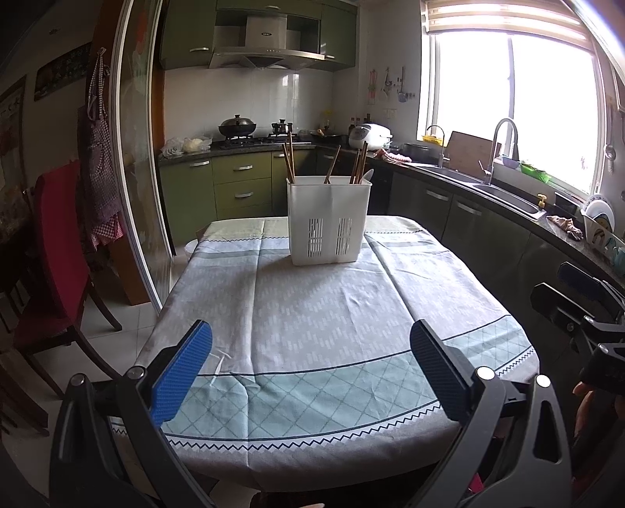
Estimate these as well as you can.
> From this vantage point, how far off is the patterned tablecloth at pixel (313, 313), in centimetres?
35.0
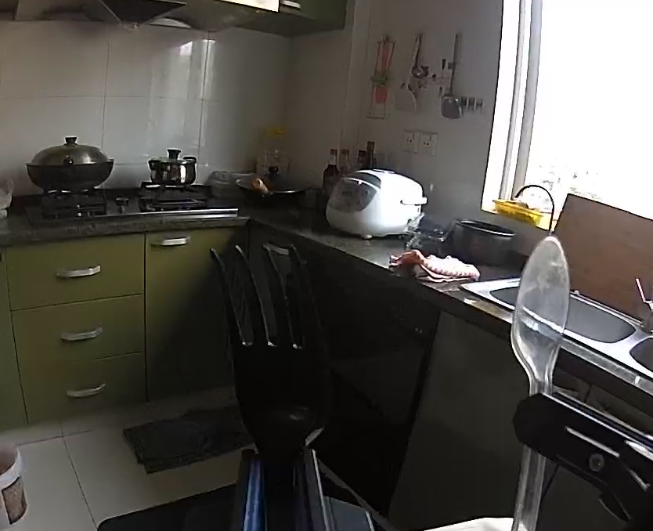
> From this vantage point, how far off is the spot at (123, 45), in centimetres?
177.3
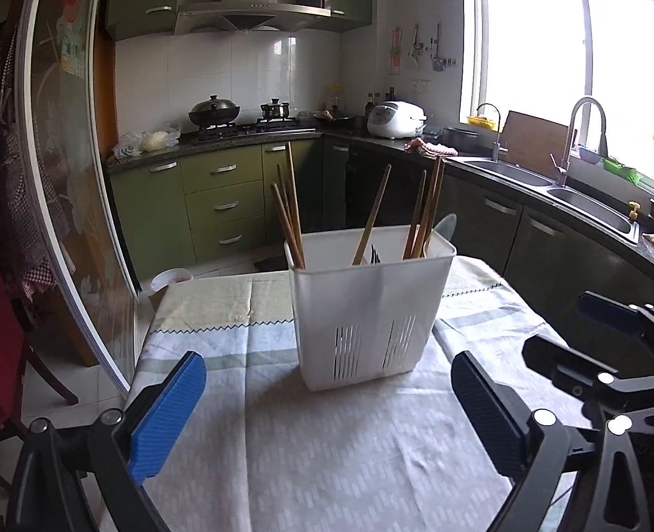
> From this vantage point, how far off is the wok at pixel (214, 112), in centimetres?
145.9
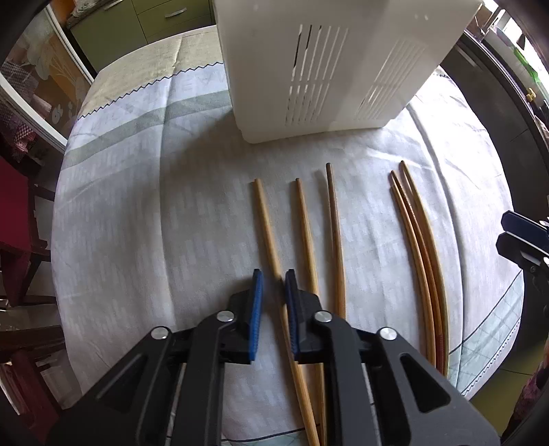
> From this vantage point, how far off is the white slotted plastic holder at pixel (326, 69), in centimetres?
8.5
